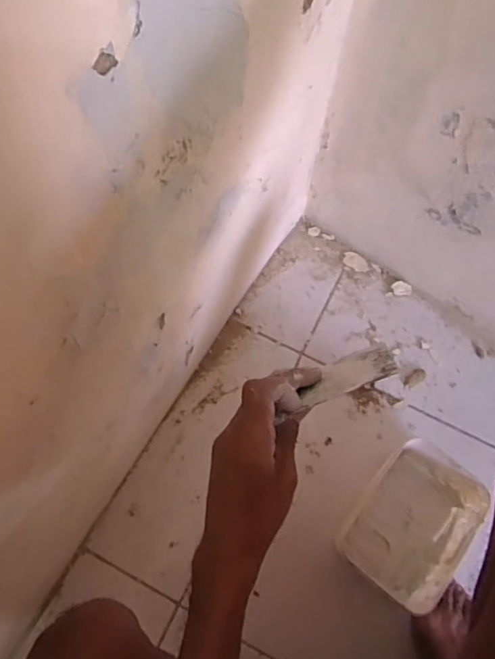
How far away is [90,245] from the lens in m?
0.32

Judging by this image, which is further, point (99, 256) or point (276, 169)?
point (276, 169)

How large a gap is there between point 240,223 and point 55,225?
350mm

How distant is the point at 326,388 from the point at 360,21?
1.431 feet

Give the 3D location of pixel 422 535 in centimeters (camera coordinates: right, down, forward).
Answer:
(25.4, 29.9, 74.3)

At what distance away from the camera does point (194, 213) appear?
45.7 cm

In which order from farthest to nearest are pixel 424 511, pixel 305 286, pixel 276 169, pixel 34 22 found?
1. pixel 305 286
2. pixel 424 511
3. pixel 276 169
4. pixel 34 22

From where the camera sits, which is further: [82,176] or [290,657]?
[290,657]

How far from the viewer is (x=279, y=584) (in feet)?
2.38

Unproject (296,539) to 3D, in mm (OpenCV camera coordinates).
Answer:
(72, 307, 749)

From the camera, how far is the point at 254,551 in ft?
1.15

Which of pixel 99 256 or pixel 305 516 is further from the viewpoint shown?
pixel 305 516

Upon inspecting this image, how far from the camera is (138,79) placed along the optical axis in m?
0.28

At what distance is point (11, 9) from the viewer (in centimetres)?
18.4

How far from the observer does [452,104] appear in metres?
0.58

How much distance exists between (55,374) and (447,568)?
0.57m

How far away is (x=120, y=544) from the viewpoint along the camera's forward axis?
2.352ft

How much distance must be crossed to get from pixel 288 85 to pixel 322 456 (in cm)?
52.4

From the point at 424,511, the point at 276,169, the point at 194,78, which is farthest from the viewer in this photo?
the point at 424,511

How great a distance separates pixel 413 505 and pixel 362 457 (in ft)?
0.32

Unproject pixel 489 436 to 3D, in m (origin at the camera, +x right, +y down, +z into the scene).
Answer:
(0.379, 0.167, 0.799)

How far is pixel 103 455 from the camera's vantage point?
597 millimetres

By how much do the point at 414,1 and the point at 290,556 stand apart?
0.71 meters
